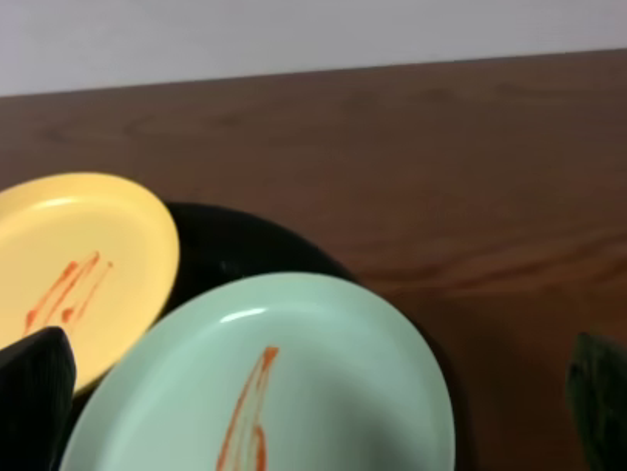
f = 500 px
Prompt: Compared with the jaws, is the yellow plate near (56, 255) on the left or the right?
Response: left

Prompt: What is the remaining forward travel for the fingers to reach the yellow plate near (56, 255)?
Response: ~23cm

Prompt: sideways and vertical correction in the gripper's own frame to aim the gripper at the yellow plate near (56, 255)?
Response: left 18cm / down 12cm

